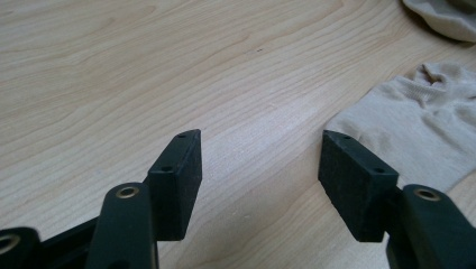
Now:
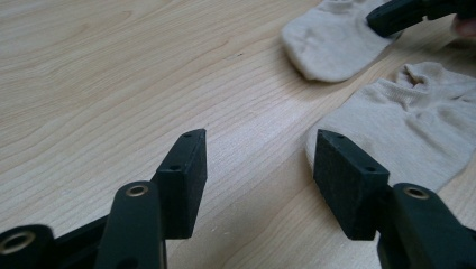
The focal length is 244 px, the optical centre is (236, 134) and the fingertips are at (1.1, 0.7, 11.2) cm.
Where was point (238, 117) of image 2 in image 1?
[258, 109]
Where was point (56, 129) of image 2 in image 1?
[87, 114]
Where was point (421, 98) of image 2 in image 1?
[438, 96]
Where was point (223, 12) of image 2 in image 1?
[244, 9]
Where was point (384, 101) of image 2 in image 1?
[401, 98]
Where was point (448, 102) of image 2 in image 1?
[466, 101]
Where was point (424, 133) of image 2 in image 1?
[441, 130]
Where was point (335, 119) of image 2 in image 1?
[352, 113]
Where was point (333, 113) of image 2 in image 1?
[351, 108]
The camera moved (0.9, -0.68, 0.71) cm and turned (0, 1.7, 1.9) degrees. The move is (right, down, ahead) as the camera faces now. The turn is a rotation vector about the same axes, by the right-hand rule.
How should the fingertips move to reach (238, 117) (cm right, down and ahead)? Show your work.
Match in image 1: (258, 109)
Lens distortion: small
Corrected for the turn = (258, 109) rotated by (0, -1.7, -1.9) degrees = (250, 108)
Disparity in x = 250 - 238 = 12 px
Pixels from centre = 250 - 236 = 14 px
Depth = (focal length × move right - pixels from centre × move ahead) / disparity = (244 × 0.9 - 14 × 0.71) / 12 = (219.6 - 9.94) / 12 = 209.66 / 12 = 17.5 cm
Right of the camera = (x - centre x) × depth / focal length = (238 - 236) × 17.5 / 244 = 0.1 cm
Down from the camera = (y - centre y) × depth / focal length = (117 - 134) × 17.5 / 244 = -1.2 cm
From the fingertips = (right, down, depth) - fingertips = (0.1, -1.2, 17.5) - (1.1, 0.7, 11.2) = (-1.0, -1.9, 6.3) cm
If I closed now, would that point be between the fingertips? no
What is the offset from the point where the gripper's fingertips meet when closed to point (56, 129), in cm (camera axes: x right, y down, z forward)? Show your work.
Match in image 1: (87, 114)
Lens distortion: small
Corrected for the turn = (87, 114) rotated by (0, -1.7, -1.9) degrees = (76, 119)
Disparity in x = 76 - 56 = 20 px
Pixels from centre = 76 - 236 = -160 px
Depth = (focal length × move right - pixels from centre × move ahead) / disparity = (244 × 0.9 - (-160) × 0.71) / 20 = (219.6 - (-113.6)) / 20 = 333.2 / 20 = 16.7 cm
Right of the camera ≈ -12.5 cm
Down from the camera ≈ -0.3 cm
From the fingertips = (right, down, depth) - fingertips = (-12.5, -0.3, 16.7) - (1.1, 0.7, 11.2) = (-13.6, -1.0, 5.5) cm
If I closed now, would that point be between the fingertips? no
